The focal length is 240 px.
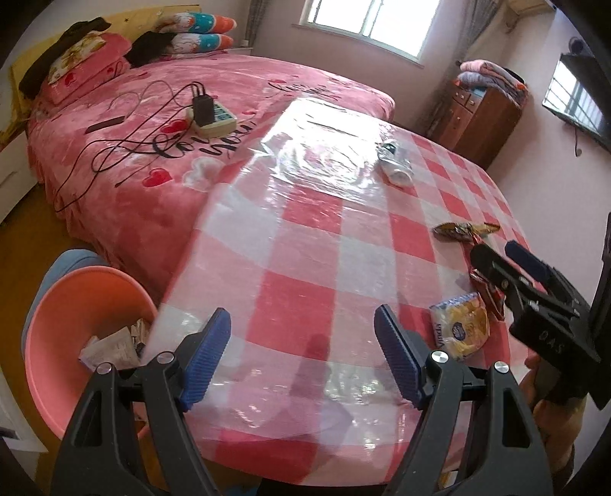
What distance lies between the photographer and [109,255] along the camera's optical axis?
369 millimetres

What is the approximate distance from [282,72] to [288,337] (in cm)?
137.9

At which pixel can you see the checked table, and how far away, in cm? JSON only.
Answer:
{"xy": [305, 267], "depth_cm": 18.3}

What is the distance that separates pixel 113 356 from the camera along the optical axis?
0.723ft

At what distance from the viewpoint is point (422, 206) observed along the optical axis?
28.1 cm

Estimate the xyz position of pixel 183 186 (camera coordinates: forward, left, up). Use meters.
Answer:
(0.330, 0.188, 0.099)

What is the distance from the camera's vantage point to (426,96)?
1859mm

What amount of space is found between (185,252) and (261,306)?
63mm

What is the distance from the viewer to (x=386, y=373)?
0.141 m

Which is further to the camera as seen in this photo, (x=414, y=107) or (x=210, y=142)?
(x=414, y=107)

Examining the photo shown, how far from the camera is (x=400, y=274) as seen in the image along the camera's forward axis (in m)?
0.199

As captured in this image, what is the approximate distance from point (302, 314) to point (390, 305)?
74 millimetres

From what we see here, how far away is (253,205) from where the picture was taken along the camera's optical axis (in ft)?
0.649

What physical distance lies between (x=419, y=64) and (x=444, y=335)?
8.922ft

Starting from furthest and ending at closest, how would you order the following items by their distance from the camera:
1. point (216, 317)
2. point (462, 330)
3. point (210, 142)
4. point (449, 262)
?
point (210, 142) → point (449, 262) → point (462, 330) → point (216, 317)

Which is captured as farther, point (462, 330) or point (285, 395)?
point (462, 330)

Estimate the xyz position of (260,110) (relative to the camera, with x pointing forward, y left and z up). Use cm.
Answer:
(59.5, 12.2, 40.8)

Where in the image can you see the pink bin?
(72, 305)

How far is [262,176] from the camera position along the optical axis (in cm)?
22.6
